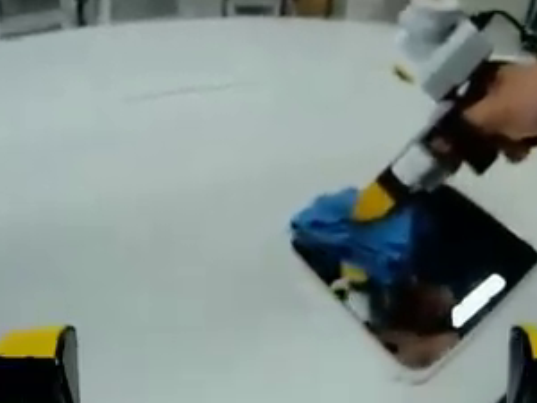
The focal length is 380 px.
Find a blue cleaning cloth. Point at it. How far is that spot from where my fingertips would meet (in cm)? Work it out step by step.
Where the fingertips would meet: pixel (272, 307), depth ≈ 12.4 cm
Blue cleaning cloth: pixel (380, 244), depth ≈ 29.9 cm
Forward = object depth - fingertip depth = 29.9 - 12.4 = 17.5 cm
Right of the fingertips ≈ 8.5 cm
Down from the fingertips ≈ 1.8 cm
Distance = √(forward² + right² + down²) = √(17.5² + 8.5² + 1.8²) = 19.5 cm
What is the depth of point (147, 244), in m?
0.310
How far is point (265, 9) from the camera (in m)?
3.605
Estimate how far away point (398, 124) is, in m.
0.600
